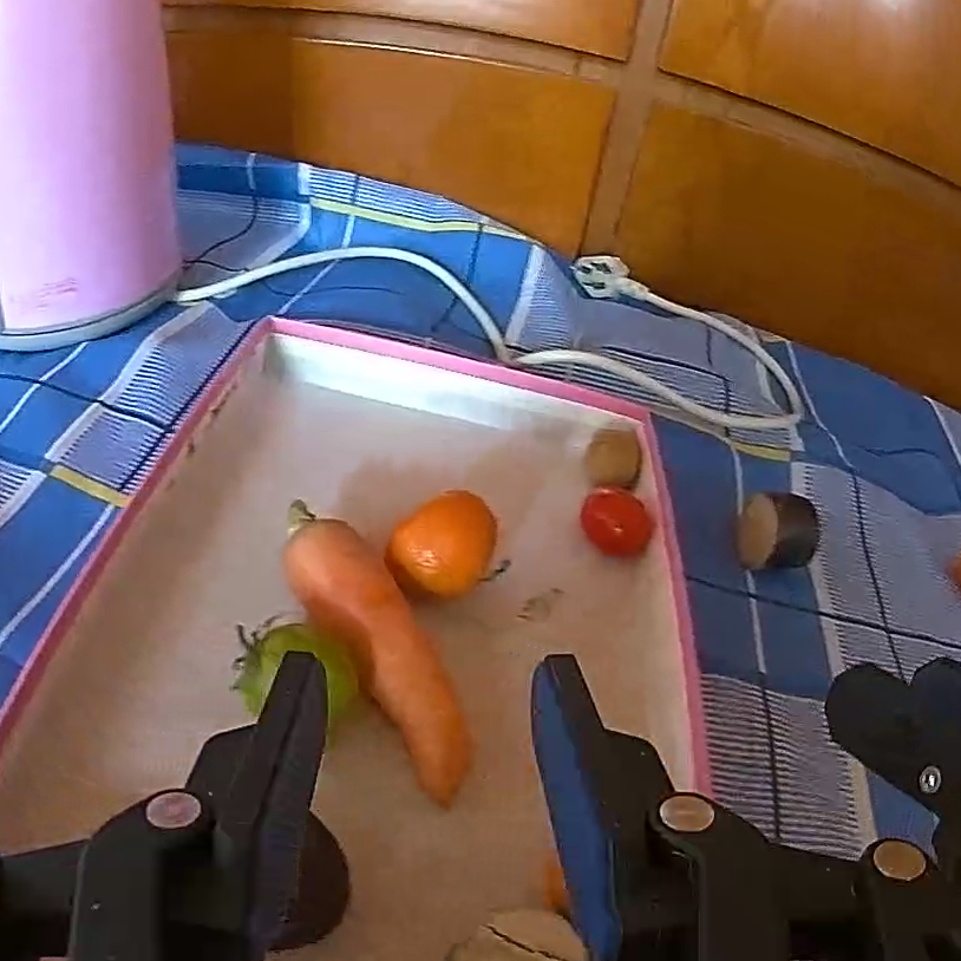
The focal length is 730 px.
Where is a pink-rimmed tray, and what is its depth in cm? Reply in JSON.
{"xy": [78, 593], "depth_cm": 19.4}
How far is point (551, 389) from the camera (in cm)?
33.1
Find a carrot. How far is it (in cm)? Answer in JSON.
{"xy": [385, 640], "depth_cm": 21.2}
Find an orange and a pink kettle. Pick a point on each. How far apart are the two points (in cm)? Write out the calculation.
Orange: at (446, 542), depth ≈ 23.6 cm
Pink kettle: at (54, 121), depth ≈ 27.6 cm
Offset in the image plane ≈ 25.9 cm
Depth offset = 27.6 − 23.6 = 4.0 cm
Total distance = √(offset in the image plane² + depth offset²) = √(25.9² + 4.0²) = 26.2 cm
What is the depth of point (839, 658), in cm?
26.8
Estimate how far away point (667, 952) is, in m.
0.062
